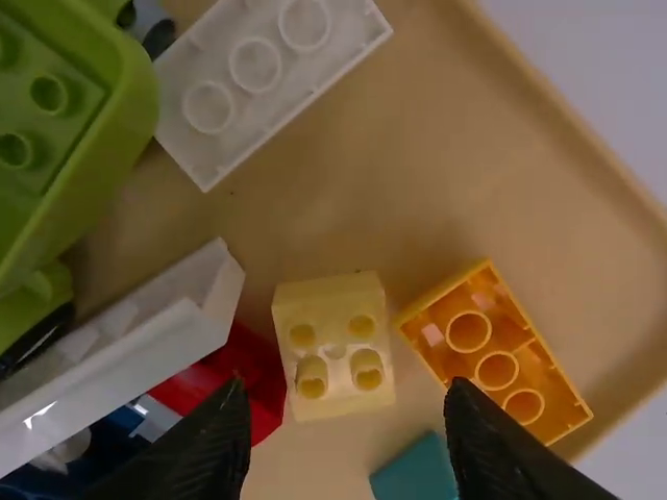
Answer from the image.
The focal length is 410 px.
Prompt: What's the distance to the spot at pixel 390,366 from the camera position? Tell me briefly.
Response: Close to 12.0 centimeters.

Prompt: camera distance: the spot at pixel 497,435 less than the spot at pixel 344,114? Yes or no?
Response: Yes

Prompt: how far away is the spot at pixel 302,26 from the spot at pixel 390,366
Tell me briefly.
Response: About 9.5 centimeters, straight-line.

Prompt: From the camera's point of view, which is nearer: the spot at pixel 381,173 or the spot at pixel 302,26? Tell me briefly.
Response: The spot at pixel 302,26 is closer.

Prompt: Is the gap between the camera and the spot at pixel 324,296 smaller than 5 centimeters? Yes or no?
Response: No

Prompt: What distance separates the spot at pixel 636,81 from the camera? Tell me briefly.
Response: 12.3 centimeters.

